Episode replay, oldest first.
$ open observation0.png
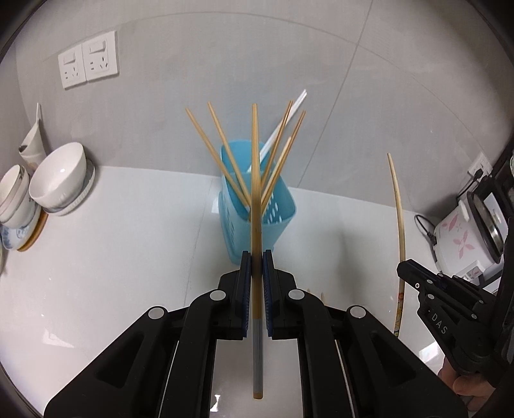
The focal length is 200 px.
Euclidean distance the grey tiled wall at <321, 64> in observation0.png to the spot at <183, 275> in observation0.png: 39.7 cm
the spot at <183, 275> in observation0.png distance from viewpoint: 29.5 cm
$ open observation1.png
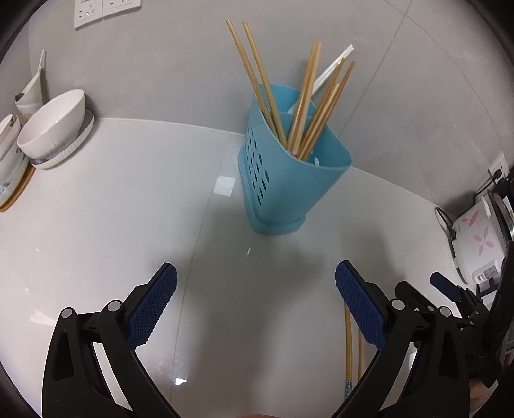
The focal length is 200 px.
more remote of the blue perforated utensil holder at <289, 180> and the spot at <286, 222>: The spot at <286, 222>
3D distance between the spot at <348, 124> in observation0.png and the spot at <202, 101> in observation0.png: 25.9 cm
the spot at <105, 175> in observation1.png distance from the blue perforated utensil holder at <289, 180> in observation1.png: 28.0 cm
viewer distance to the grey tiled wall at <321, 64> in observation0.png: 22.4 cm
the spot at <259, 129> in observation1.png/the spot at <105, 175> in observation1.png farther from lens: The spot at <105, 175> in observation1.png
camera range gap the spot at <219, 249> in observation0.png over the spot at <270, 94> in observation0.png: 6.0 cm
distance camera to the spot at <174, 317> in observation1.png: 18.0 cm
